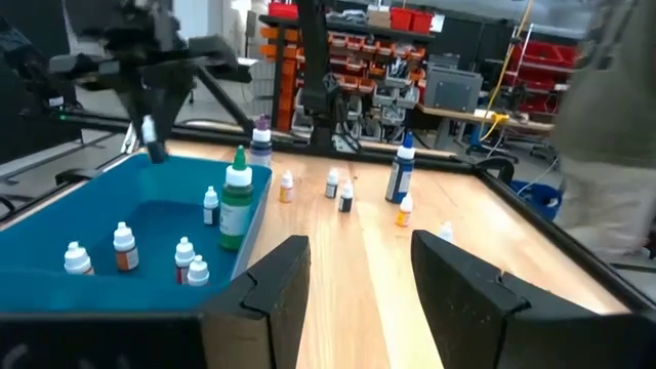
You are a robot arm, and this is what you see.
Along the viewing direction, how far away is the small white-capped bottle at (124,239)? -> Estimated at 31.0 cm.
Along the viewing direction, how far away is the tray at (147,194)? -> Estimated at 44.9 cm.
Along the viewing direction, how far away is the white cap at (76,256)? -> Estimated at 26.7 cm.
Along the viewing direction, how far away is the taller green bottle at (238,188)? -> Estimated at 34.8 cm.
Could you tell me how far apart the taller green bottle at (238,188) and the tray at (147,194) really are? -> Straight line: 18.4 cm.
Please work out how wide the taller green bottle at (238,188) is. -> It measures about 3.2 cm.
